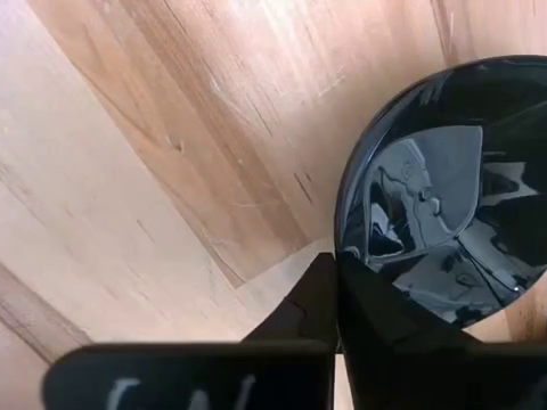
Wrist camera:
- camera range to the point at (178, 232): 0.104 metres
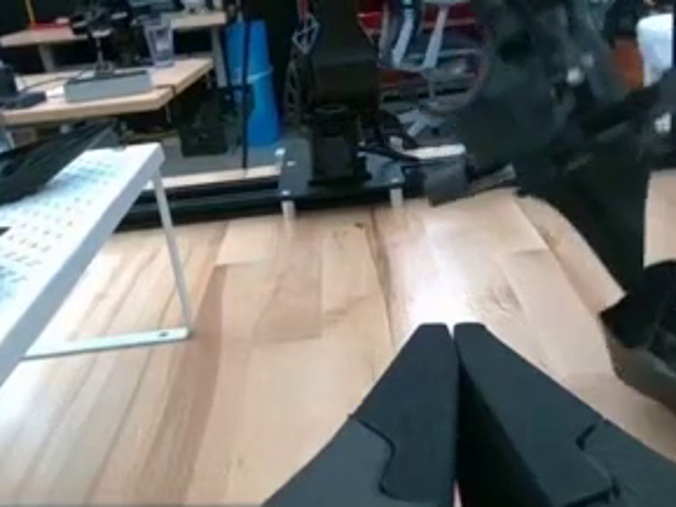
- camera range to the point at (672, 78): 0.328 metres
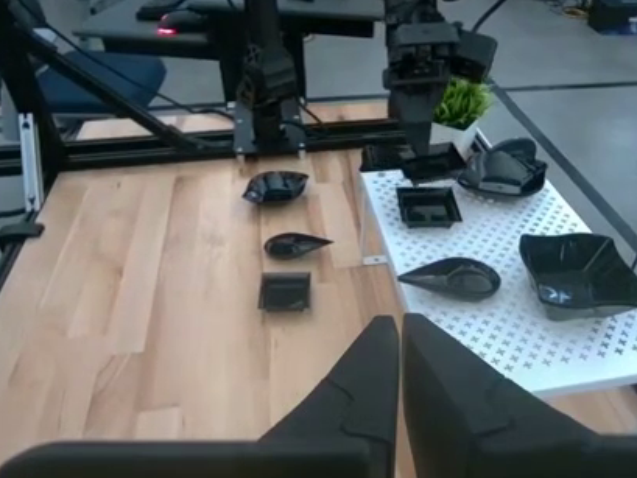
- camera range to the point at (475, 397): 0.067 metres
